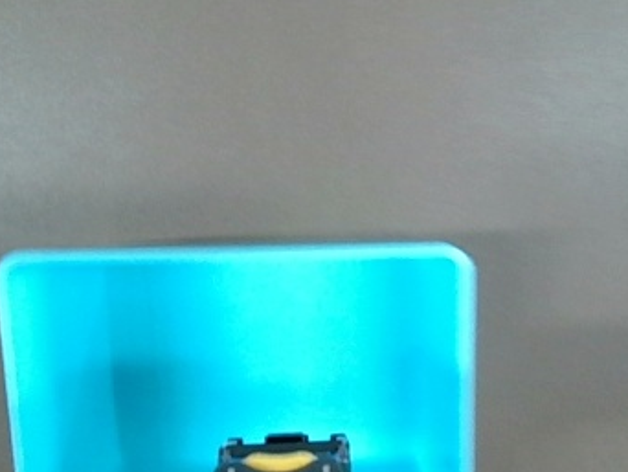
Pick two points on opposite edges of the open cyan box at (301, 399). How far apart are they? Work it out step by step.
Physical span ≈ 14.1 cm
Edges: (9, 421), (475, 387)
Span in the image = sqrt((475 - 9)^2 + (421 - 387)^2) = 467 px
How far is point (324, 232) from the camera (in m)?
0.277
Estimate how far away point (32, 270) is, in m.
0.218
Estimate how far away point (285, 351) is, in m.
0.284
